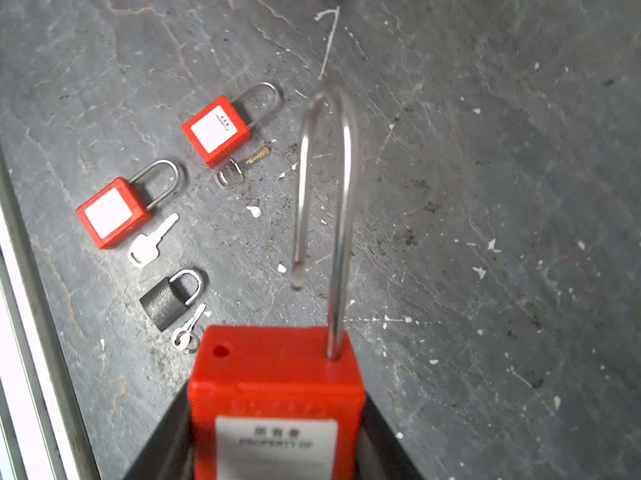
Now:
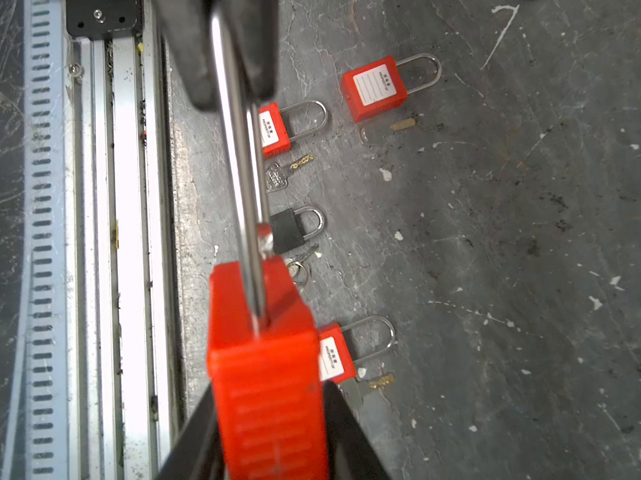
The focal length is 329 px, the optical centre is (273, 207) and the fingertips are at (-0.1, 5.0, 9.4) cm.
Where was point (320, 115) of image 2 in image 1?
[173, 172]
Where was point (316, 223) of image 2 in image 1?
[196, 283]
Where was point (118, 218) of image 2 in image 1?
out of view
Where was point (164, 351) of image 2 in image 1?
[73, 463]
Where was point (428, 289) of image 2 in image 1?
[323, 312]
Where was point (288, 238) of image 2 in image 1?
[171, 308]
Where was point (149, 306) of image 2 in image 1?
[50, 427]
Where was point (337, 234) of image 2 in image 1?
[221, 287]
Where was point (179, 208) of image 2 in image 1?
[54, 313]
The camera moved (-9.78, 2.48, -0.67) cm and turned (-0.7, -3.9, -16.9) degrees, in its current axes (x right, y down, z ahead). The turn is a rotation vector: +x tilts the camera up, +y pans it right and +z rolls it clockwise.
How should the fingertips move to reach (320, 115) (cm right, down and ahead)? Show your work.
Match in image 1: (173, 172)
Lens distortion: small
Without the rotation = (173, 172) rotated by (0.7, 3.9, 16.9) degrees = (211, 145)
Parallax in x = 211 - 320 = -109 px
Pixels from centre = 211 - 273 = -62 px
Depth = (focal length * move right - pixels from centre * move ahead) / parallax = (329 * (-9.78) - (-62) * (-0.67)) / (-109) = (-3217.62 - 41.54) / (-109) = -3259.16 / (-109) = 29.9 cm
Right of the camera ≈ 4.3 cm
Down from the camera ≈ -7.9 cm
Offset = (right, down, depth) - fingertips = (4.3, -7.9, 29.9) - (-0.1, 5.0, 9.4) = (4.4, -12.9, 20.5) cm
Between the fingers? no
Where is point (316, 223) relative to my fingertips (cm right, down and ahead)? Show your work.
Match in image 1: (196, 283)
Lens distortion: small
Without the rotation = (196, 283) rotated by (0.7, 3.9, 16.9) degrees = (201, 256)
Parallax in x = 201 - 316 = -115 px
Pixels from centre = 201 - 273 = -72 px
Depth = (focal length * move right - pixels from centre * move ahead) / parallax = (329 * (-9.78) - (-72) * (-0.67)) / (-115) = (-3217.62 - 48.24) / (-115) = -3265.86 / (-115) = 28.4 cm
Right of the camera = (x - centre x) * depth / focal length = (316 - 273) * 28.4 / 329 = 3.7 cm
Down from the camera = (y - centre y) * depth / focal length = (223 - 207) * 28.4 / 329 = 1.4 cm
Offset = (right, down, depth) - fingertips = (3.7, 1.4, 28.4) - (-0.1, 5.0, 9.4) = (3.8, -3.6, 19.0) cm
Between the fingers? no
